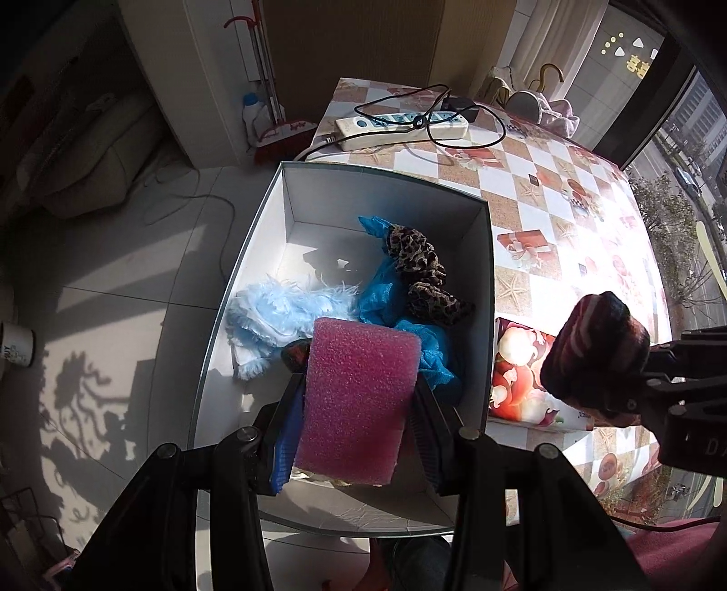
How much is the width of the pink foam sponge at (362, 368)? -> 4.1 cm
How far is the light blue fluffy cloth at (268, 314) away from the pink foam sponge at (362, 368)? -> 11.7 cm
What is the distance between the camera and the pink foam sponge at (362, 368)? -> 10.5 cm
